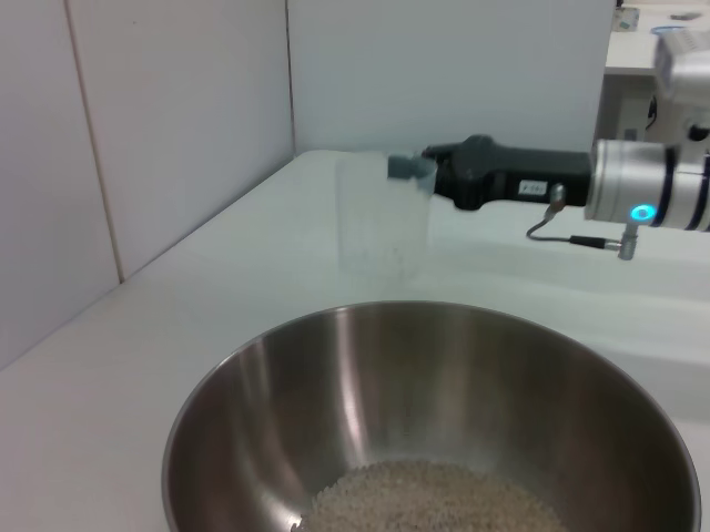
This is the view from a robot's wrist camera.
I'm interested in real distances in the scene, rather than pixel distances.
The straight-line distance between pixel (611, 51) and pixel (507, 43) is 0.988 m.
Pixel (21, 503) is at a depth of 0.381 m.
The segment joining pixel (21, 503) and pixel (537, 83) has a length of 0.710 m.
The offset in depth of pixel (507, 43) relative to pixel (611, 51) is -0.840 m.
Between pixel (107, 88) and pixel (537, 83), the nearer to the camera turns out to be pixel (107, 88).
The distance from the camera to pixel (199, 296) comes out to 0.579 m.
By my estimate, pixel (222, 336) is 0.525 m from the camera.
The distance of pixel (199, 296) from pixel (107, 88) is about 0.184 m.
